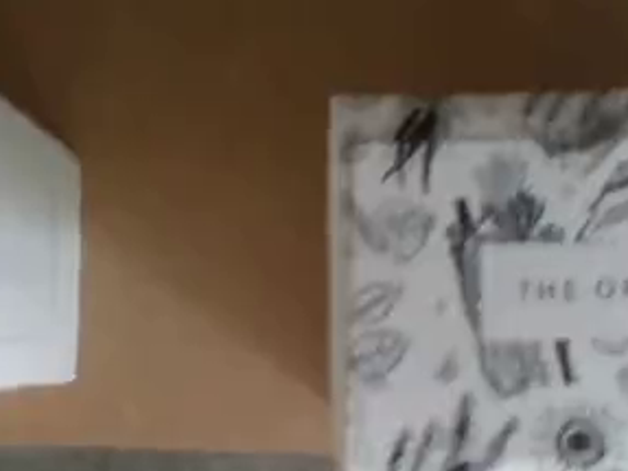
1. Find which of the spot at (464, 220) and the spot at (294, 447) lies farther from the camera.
The spot at (294, 447) sits farther back.
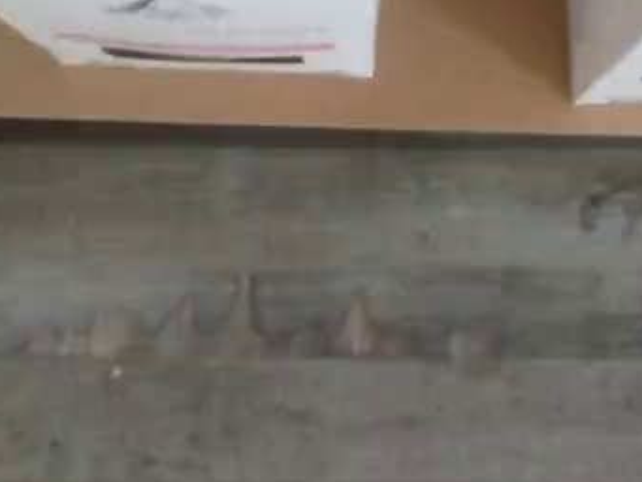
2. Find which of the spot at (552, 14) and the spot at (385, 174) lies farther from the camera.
The spot at (385, 174) sits farther back.
